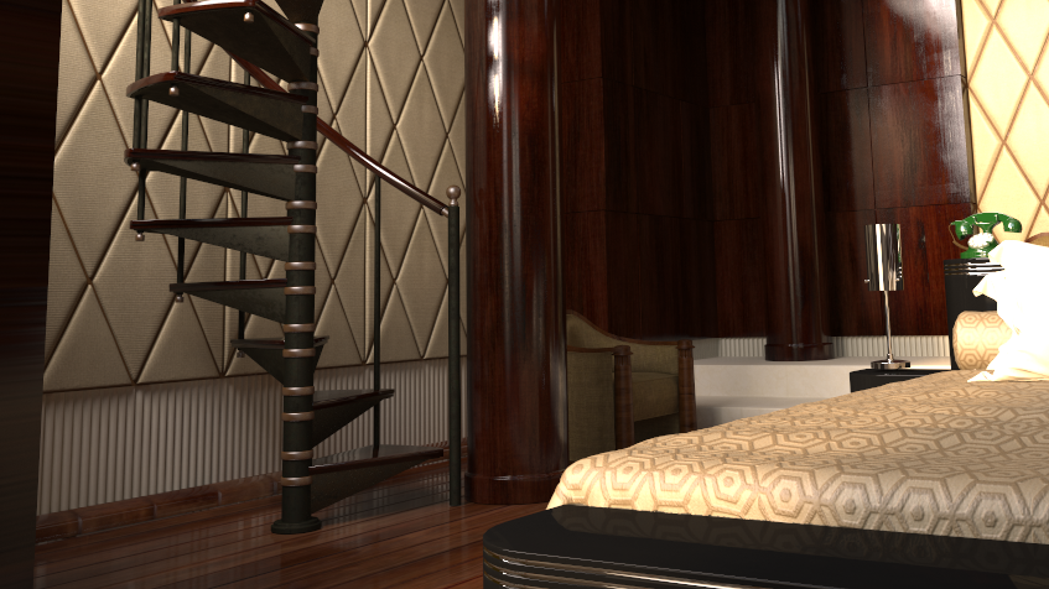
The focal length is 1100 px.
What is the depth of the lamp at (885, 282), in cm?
299.2
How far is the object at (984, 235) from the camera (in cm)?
311.4
